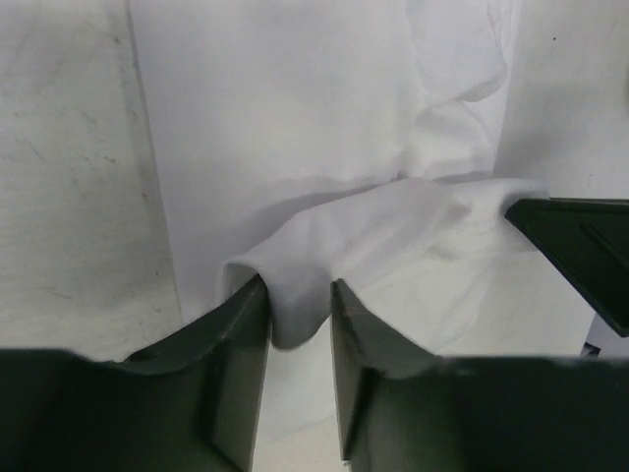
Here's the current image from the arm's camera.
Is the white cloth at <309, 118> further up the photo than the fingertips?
Yes.
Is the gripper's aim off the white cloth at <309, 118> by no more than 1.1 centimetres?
No.
